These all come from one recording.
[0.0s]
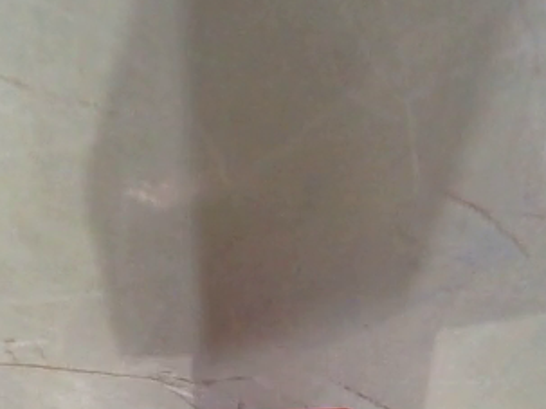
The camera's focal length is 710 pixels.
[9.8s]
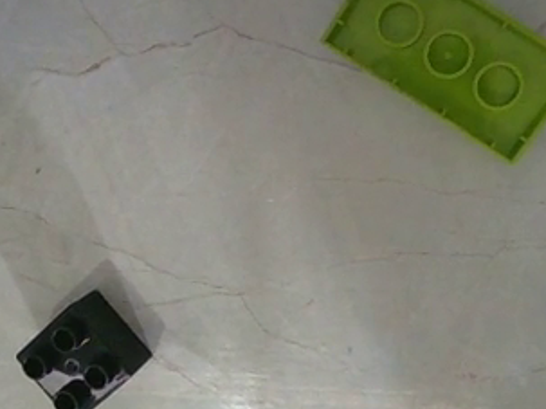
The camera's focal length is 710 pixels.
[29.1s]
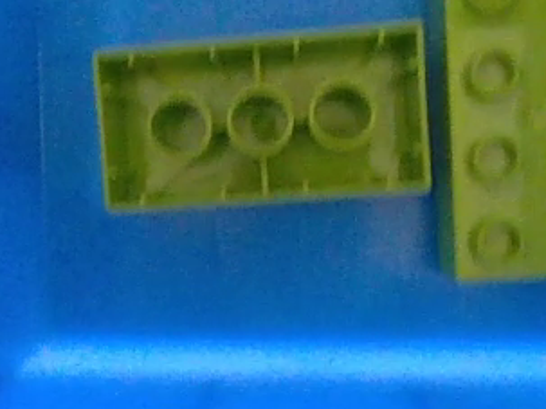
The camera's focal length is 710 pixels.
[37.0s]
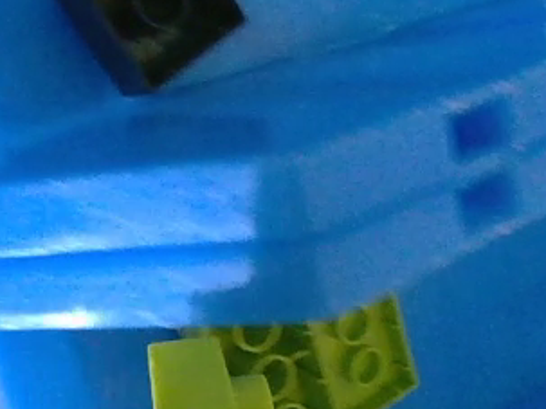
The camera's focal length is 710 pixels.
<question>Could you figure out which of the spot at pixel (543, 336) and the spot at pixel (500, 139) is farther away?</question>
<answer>the spot at pixel (543, 336)</answer>
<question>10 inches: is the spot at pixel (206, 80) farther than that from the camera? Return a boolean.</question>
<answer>false</answer>
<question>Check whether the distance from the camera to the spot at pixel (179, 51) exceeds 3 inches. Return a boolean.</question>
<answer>true</answer>
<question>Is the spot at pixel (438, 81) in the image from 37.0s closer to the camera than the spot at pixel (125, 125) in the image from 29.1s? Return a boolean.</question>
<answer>true</answer>
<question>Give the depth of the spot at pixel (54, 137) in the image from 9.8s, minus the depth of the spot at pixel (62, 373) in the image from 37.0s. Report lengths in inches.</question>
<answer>4 inches</answer>
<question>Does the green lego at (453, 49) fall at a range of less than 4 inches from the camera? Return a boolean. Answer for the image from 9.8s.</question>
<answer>false</answer>
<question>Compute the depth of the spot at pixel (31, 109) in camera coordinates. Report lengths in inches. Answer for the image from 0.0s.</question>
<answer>4 inches</answer>
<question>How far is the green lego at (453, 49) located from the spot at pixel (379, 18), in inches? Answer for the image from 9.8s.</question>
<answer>1 inch</answer>
